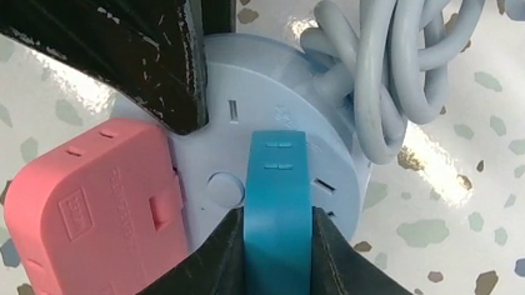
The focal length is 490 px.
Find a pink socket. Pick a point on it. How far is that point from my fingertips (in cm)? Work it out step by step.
Where the fingertips would meet: pixel (277, 219), depth: about 14.9 cm
Pink socket: pixel (93, 208), depth: about 14.3 cm
Ahead = object depth - fingertip depth = 14.3 - 14.9 = -0.6 cm
Right of the fingertips: about -5.4 cm
Down from the fingertips: about -0.4 cm
Total distance = sqrt(ahead^2 + right^2 + down^2) = sqrt((-0.6)^2 + (-5.4)^2 + (-0.4)^2) = 5.4 cm
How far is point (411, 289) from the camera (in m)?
0.27
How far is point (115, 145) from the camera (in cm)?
14.9
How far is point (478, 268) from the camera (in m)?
0.27
